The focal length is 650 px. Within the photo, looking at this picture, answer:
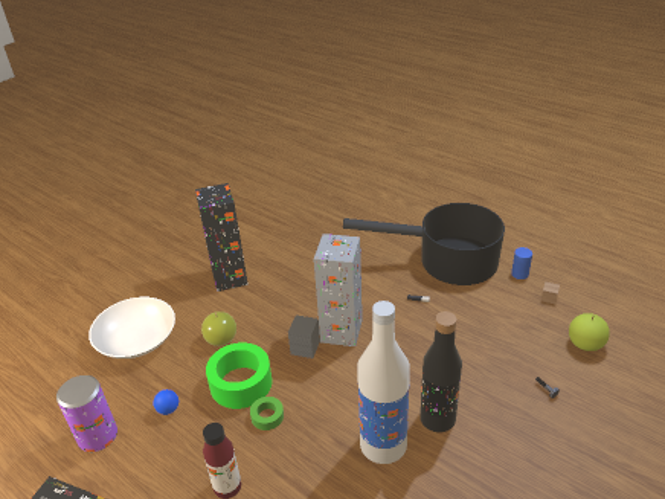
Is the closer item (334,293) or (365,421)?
(365,421)

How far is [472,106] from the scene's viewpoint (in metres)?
2.00

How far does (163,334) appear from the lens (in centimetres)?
126.4

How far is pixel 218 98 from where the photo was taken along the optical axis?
2139 mm

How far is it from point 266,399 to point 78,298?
1.716 feet

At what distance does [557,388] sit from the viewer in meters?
1.11

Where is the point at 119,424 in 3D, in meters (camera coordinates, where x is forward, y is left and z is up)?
(1.113, 0.365, -0.301)

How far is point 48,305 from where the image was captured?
4.477 ft

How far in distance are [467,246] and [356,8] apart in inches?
67.25

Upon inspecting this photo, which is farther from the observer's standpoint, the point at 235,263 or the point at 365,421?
the point at 235,263

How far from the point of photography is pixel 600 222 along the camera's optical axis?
4.935ft

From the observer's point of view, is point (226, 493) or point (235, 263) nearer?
point (226, 493)

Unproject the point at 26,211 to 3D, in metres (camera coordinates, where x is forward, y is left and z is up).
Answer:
(1.656, 0.783, 0.098)

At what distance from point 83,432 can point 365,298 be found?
58.7cm

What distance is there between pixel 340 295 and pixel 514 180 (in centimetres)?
72.4

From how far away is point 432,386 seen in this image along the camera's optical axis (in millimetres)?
1009

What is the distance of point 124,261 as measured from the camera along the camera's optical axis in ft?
4.83
